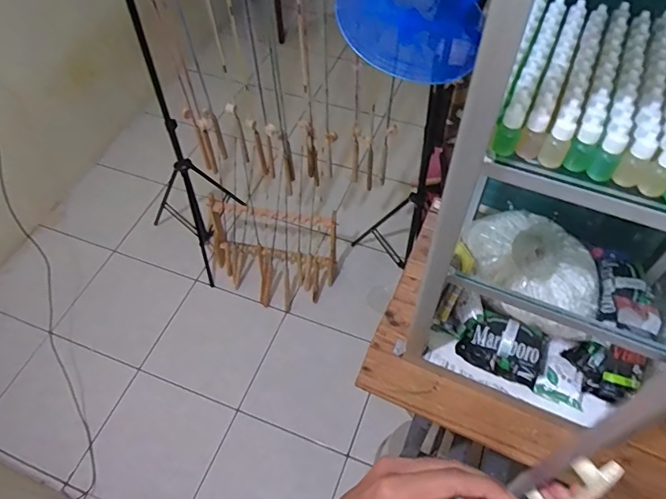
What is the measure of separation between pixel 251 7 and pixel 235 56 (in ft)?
0.54

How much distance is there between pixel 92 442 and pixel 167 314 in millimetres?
476

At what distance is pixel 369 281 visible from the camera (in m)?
1.82

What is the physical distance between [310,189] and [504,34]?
1.26 metres

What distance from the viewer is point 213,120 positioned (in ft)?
4.60

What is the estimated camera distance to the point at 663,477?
2.369 ft

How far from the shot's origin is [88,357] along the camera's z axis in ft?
5.48

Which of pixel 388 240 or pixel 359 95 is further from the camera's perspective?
pixel 388 240

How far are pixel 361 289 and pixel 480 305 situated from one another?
105.6 cm

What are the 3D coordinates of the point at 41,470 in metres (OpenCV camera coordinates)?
(-0.888, 0.675, 1.457)

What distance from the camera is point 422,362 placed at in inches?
32.51

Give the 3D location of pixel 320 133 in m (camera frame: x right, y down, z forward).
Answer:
(-0.037, -0.341, 1.410)

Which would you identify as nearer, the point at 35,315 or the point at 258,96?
the point at 258,96

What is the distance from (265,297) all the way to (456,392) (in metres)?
1.08

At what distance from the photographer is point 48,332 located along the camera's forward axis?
171.0 cm

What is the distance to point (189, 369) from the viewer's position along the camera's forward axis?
1.66 metres

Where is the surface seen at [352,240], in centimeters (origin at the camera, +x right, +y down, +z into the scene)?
(8.0, -3.7, 192.7)

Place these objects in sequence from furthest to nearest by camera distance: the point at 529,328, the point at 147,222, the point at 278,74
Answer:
the point at 147,222 → the point at 278,74 → the point at 529,328

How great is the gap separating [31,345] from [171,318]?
470 mm

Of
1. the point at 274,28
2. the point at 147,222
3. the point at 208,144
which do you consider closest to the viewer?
the point at 274,28

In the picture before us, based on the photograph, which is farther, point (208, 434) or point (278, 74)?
point (208, 434)

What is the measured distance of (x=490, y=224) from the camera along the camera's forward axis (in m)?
0.80

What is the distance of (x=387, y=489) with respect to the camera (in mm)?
343
